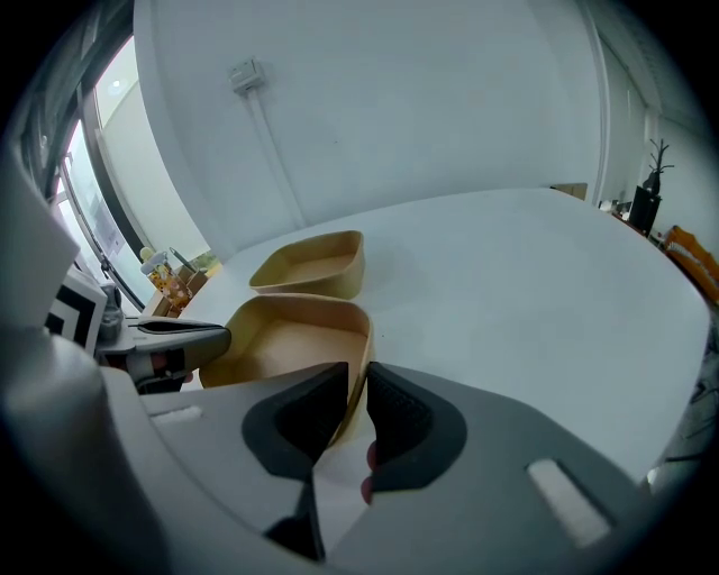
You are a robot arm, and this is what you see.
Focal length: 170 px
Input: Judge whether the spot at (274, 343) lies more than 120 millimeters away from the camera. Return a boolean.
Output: True
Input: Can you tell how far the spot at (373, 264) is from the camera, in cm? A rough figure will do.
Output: 27 centimeters.
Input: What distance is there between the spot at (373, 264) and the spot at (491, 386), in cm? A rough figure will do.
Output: 22 centimeters.
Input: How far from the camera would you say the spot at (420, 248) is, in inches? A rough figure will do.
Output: 11 inches.
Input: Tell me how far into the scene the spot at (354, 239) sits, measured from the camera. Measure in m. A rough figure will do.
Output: 0.26 meters.
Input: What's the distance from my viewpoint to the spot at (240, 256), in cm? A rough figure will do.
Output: 49 centimeters.
